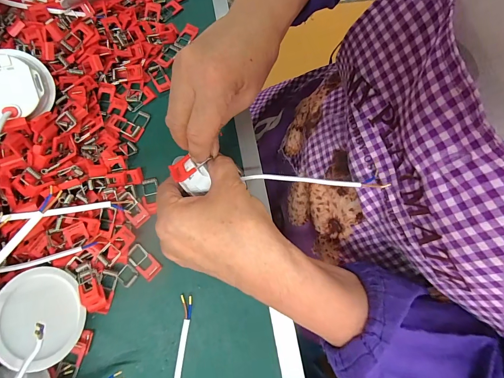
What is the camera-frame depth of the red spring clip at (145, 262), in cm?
28.8
